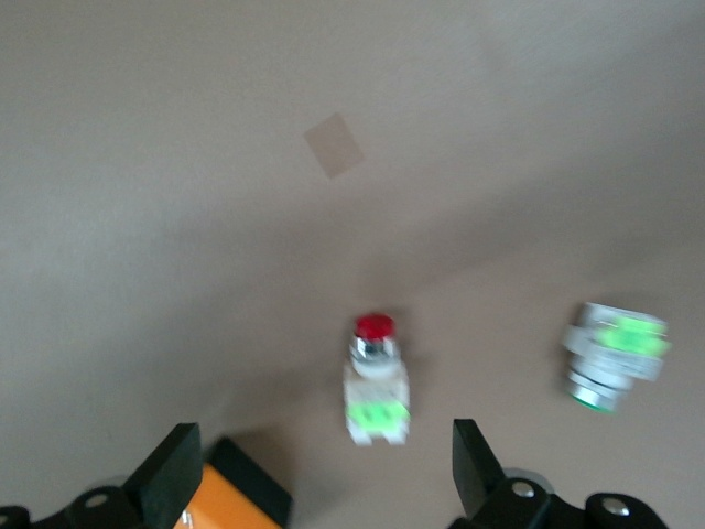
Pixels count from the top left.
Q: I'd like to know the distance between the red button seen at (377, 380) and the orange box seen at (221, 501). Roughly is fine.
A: 119 mm
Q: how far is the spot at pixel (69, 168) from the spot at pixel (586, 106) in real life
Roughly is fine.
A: 292 mm
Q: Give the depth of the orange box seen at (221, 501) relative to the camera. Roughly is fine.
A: 255 mm
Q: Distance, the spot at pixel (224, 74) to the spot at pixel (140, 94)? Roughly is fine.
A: 48 mm
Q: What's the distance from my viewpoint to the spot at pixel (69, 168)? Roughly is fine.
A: 243 mm
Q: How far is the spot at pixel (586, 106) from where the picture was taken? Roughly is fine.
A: 232 mm
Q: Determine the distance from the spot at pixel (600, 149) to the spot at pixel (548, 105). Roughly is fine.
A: 40 mm
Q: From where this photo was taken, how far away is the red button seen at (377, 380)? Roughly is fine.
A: 254 mm
